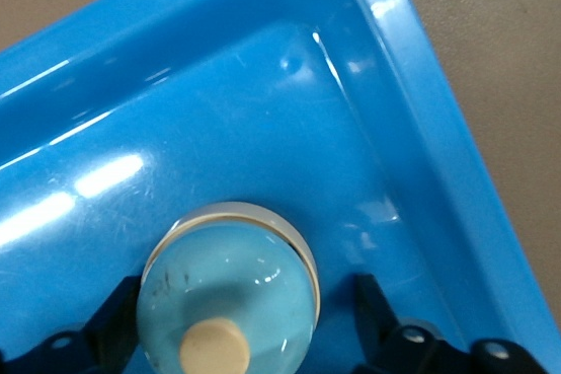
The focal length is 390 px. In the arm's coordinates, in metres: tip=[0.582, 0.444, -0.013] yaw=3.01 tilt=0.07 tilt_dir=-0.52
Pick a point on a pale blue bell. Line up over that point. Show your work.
Pale blue bell: pixel (230, 303)
Where the gripper would land: (248, 285)
Offset right in the image ≈ 0.001 m
Offset up in the image ≈ 0.016 m, ignoring height (the point only appears below the landing spot because of the viewpoint)
Image right, in the arm's axes = (cos(yaw), sin(yaw)) = (cos(3.01), sin(3.01)) = (-0.991, 0.131)
Image up, in the arm's axes = (-sin(yaw), cos(yaw)) = (-0.131, -0.991)
Move = offset right * image right + offset up * image up = 0.001 * (-0.991, 0.131) + 0.016 * (-0.131, -0.991) = (-0.003, -0.016) m
Goal = tip + move = (0.582, 0.444) + (-0.003, -0.016) = (0.579, 0.428) m
Length of the move = sqrt((-0.003)^2 + (-0.016)^2) = 0.016 m
Lined up before the move (within 0.02 m)? 0.016 < 0.02, so yes
